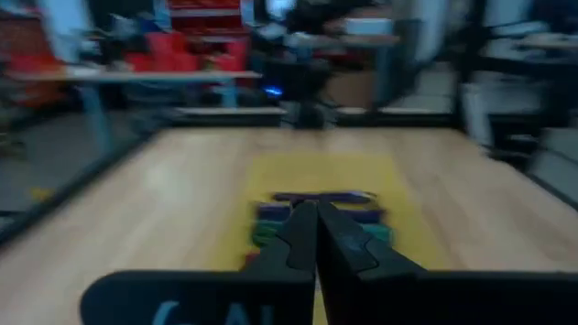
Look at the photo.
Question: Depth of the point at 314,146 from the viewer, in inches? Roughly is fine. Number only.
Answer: 25

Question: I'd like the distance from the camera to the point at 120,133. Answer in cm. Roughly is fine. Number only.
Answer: 333

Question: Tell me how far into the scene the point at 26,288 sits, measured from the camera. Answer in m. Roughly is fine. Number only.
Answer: 0.30

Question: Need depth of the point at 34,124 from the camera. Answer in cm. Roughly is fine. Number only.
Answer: 391

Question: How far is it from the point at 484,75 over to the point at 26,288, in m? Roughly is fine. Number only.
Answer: 0.93

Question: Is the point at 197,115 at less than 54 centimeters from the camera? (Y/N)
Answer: N

